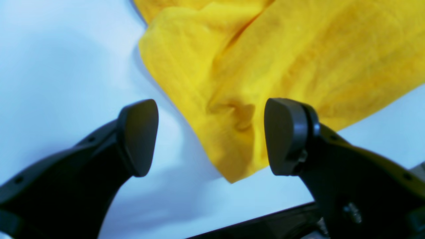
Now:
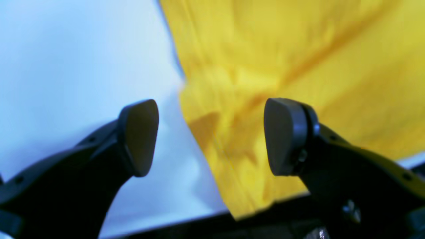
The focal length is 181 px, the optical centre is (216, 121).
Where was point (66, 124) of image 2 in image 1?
hidden
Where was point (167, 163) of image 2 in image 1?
[158, 193]
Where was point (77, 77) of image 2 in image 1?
[53, 123]
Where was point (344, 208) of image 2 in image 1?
on the gripper
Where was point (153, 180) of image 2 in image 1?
[149, 209]
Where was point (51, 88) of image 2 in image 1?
[32, 136]
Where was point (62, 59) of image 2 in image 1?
[33, 107]
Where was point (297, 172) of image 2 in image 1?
on the gripper
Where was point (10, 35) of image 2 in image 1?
out of view
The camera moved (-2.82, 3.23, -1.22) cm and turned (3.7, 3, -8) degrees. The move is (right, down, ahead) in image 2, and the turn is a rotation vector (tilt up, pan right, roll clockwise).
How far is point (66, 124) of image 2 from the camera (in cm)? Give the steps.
Same point in image 1: hidden, so can't triangulate
Estimated depth ≈ 18.9 cm
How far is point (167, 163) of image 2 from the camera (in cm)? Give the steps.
Same point in image 1: (158, 193)
Lens distortion: small
With the camera's turn undone = (158, 193) rotated by (-3.7, -3, 8) degrees = (135, 199)
Shift in y = 199 - 163 = 36 px
Pixels from centre = 199 - 121 = 78 px
Depth = (focal length × move down - pixels from centre × move ahead) / shift = (181 × 3.23 - 78 × (-1.22)) / 36 = (584.63 - (-95.16)) / 36 = 679.79 / 36 = 18.9 cm
